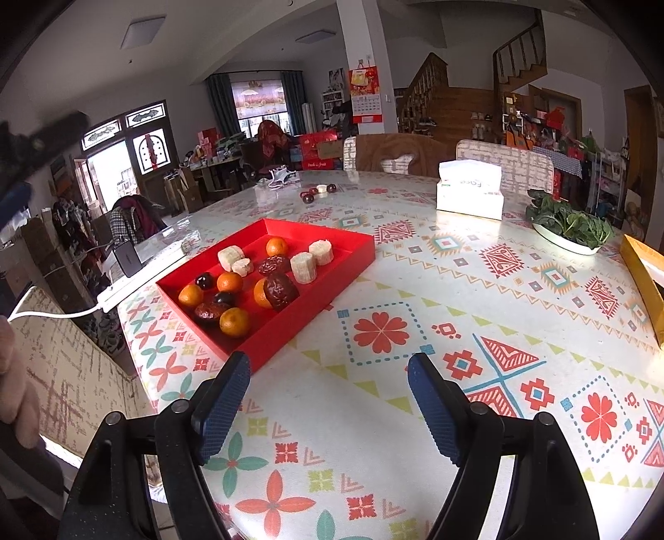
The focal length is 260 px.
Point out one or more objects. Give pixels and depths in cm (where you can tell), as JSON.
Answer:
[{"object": "white power strip", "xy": [141, 272], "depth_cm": 39.6}, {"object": "tissue box", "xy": [471, 192], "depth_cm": 40.8}, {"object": "red tray", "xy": [353, 239], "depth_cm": 34.9}, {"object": "yellow box", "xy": [645, 274]}]

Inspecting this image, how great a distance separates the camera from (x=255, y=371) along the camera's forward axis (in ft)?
0.721

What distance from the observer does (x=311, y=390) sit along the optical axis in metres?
0.199

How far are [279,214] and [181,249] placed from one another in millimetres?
234

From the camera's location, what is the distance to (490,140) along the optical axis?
7.800 ft

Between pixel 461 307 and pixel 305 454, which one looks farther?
pixel 461 307

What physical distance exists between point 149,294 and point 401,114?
3.510m

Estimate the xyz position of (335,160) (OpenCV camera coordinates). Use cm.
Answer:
(8.9, -142.4, 264.0)

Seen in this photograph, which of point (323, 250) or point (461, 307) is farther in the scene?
point (323, 250)

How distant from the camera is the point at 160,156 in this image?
3.778 meters

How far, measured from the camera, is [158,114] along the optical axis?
3363 mm

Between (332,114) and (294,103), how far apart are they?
4.332 m

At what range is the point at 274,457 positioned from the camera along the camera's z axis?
0.152 metres

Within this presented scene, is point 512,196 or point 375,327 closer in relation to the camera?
point 375,327

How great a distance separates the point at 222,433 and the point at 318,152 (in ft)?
10.052

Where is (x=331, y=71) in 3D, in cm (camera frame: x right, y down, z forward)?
(8.8, -569.4, 495.0)

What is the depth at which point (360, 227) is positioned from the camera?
0.444m

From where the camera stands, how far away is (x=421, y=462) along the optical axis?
13.4cm
